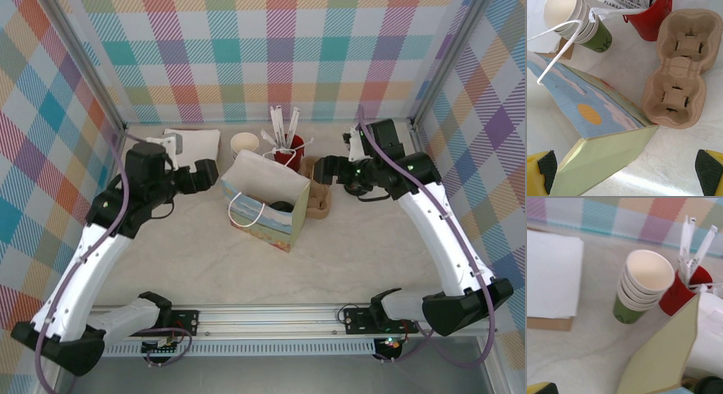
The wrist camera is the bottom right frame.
the bag at pixel column 664, row 357 fingertip range (mm): 133
